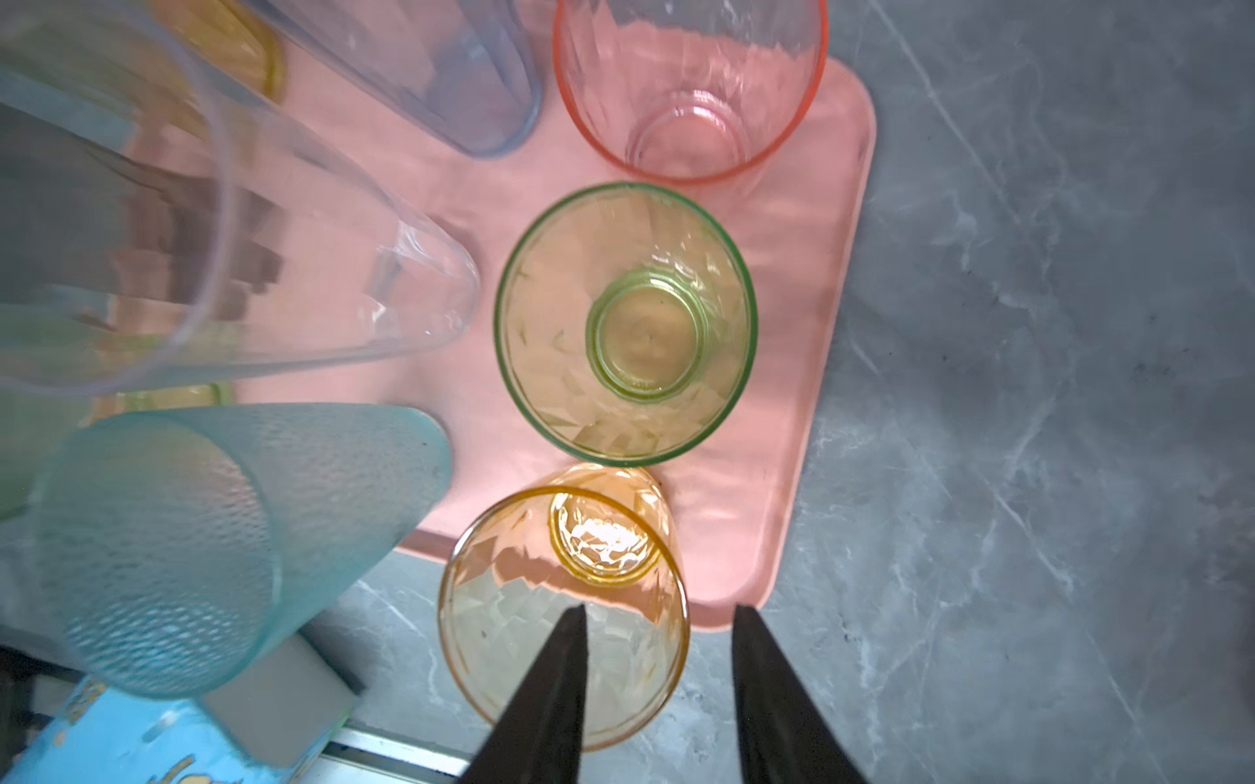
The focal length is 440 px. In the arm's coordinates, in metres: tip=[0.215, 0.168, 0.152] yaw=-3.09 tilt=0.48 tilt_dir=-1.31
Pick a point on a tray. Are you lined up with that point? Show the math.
Tray: pixel (729, 485)
Spot straight below the gripper: (677, 480)
Error right in the picture ≈ 0.027 m
Error up in the picture ≈ -0.001 m
Picture right, in the arm's axes = (cos(yaw), sin(yaw)) = (cos(-3.09), sin(-3.09)) = (-0.999, -0.052)
Picture up, in the arm's axes = (-sin(yaw), cos(yaw)) = (0.052, -0.999)
Move = error right * picture right + error up * picture up = 0.027 * (-0.999, -0.052) + (-0.001) * (0.052, -0.999) = (-0.027, 0.000) m
New position = tip + move = (0.215, 0.168) + (-0.027, 0.000) = (0.188, 0.168) m
Length of the move = sqrt((-0.027)^2 + 0.000^2) = 0.027 m
Lined up (within 0.02 m)? 0.027 >= 0.02, so no
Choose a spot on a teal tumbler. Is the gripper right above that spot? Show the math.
Teal tumbler: pixel (216, 518)
Spot straight below the gripper: (677, 480)
Error right in the picture ≈ -0.120 m
Error up in the picture ≈ 0.015 m (measured in the arm's xy plane; from this camera angle, the point appears below the landing spot)
Picture right, in the arm's axes = (cos(yaw), sin(yaw)) = (cos(-3.09), sin(-3.09)) = (-0.999, -0.052)
Picture up, in the arm's axes = (-sin(yaw), cos(yaw)) = (0.052, -0.999)
Move = error right * picture right + error up * picture up = -0.120 * (-0.999, -0.052) + 0.015 * (0.052, -0.999) = (0.121, -0.009) m
New position = tip + move = (0.215, 0.168) + (0.121, -0.009) = (0.336, 0.159) m
Length of the move = sqrt(0.121^2 + (-0.009)^2) = 0.121 m
Lined up (within 0.02 m)? 0.121 >= 0.02, so no
